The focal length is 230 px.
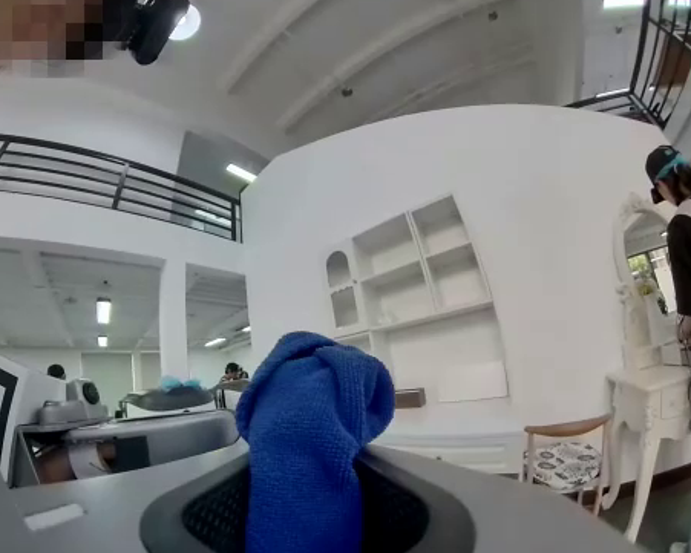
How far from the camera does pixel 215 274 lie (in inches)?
98.10

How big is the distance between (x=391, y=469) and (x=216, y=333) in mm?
5676

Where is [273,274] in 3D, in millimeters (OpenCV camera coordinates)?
(-741, -29, 2332)

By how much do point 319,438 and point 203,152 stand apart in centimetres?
475.8

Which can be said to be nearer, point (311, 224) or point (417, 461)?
point (417, 461)

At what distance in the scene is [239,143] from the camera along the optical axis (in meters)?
3.586

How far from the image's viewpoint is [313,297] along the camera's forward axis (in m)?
1.957

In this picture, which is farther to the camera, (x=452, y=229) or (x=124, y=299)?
(x=124, y=299)

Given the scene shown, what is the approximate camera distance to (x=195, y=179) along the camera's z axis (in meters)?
3.596

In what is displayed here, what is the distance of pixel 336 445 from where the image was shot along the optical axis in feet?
0.224

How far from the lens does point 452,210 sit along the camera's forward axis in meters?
1.433

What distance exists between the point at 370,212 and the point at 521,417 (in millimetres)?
1628

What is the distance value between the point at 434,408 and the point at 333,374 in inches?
56.36

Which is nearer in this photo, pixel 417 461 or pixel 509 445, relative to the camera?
pixel 417 461

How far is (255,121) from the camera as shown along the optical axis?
4067 mm

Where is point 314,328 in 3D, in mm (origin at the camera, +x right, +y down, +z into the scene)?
(-251, 430, 1867)

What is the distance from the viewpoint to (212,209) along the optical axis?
288.5cm
